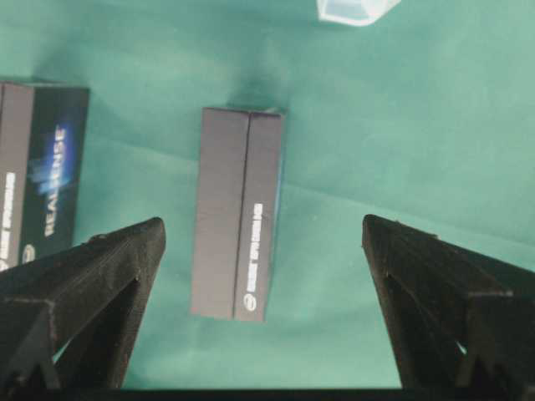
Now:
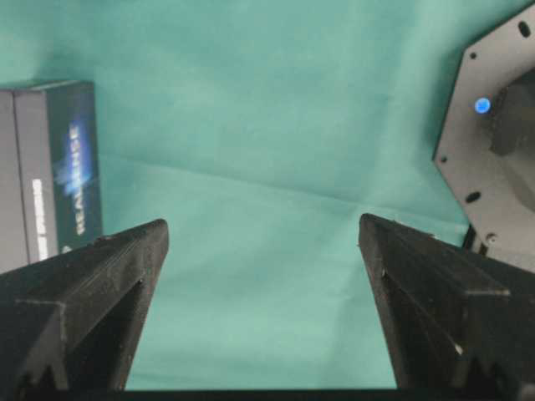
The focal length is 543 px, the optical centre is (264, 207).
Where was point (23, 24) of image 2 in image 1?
[225, 49]
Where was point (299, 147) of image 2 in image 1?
[492, 187]
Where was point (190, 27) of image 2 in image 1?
[394, 60]
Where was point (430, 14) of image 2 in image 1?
out of view
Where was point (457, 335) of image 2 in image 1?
on the gripper
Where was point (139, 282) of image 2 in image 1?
on the gripper
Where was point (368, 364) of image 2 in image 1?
out of view
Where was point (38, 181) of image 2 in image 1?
[260, 206]
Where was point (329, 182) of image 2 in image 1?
[519, 225]
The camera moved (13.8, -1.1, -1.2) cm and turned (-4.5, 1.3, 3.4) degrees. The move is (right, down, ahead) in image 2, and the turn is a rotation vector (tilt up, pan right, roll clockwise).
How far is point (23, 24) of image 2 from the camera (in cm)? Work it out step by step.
Same point in image 1: (225, 49)
Lens distortion: small
Corrected for the turn = (225, 49) rotated by (4.5, -1.3, -3.4) degrees = (201, 4)
Disparity in x = 201 − 23 = 178 px
Pixels from centre = 201 − 264 = -63 px
Depth = (focal length × move right − pixels from centre × move ahead) / disparity = (543 × 13.8 − (-63) × (-1.2)) / 178 = (7493.4 − 75.6) / 178 = 7417.8 / 178 = 41.7 cm
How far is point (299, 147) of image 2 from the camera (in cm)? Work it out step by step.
Same point in image 1: (492, 187)
Lens distortion: small
Corrected for the turn = (492, 187) rotated by (4.5, -1.3, -3.4) degrees = (476, 131)
Disparity in x = 476 − 299 = 177 px
Pixels from centre = 476 − 264 = 212 px
Depth = (focal length × move right − pixels from centre × move ahead) / disparity = (543 × 13.8 − 212 × (-1.2)) / 177 = (7493.4 − (-254.4)) / 177 = 7747.8 / 177 = 43.8 cm
